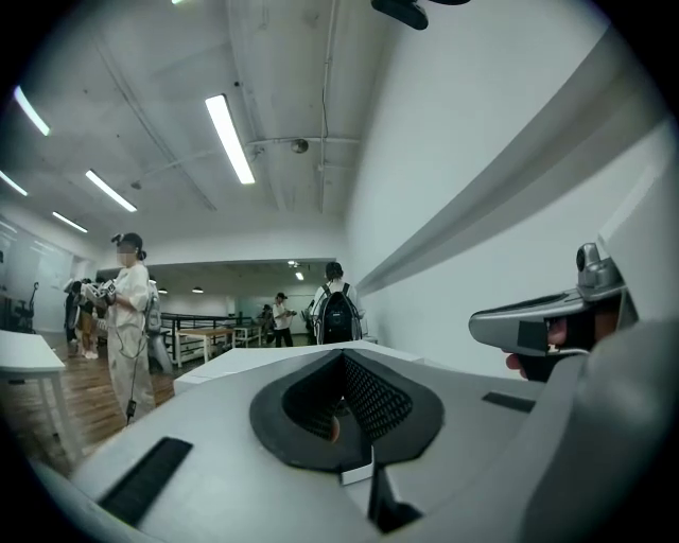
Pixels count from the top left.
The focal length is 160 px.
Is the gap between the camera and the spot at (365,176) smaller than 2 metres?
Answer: yes
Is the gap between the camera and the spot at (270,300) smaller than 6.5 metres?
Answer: yes
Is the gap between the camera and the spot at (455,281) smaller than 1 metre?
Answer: yes
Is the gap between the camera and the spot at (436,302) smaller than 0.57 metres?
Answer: no
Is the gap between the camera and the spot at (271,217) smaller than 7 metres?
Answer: yes
